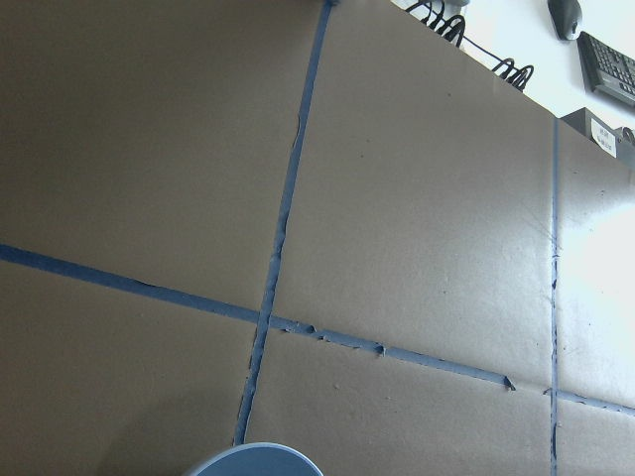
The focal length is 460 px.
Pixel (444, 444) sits 45.0 centimetres from the camera.
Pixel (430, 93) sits 54.7 centimetres from the camera.
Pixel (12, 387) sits 28.4 centimetres from the camera.
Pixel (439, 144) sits 53.7 centimetres from the camera.
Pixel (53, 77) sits 33.2 centimetres from the camera.
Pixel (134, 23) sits 37.2 centimetres from the camera.
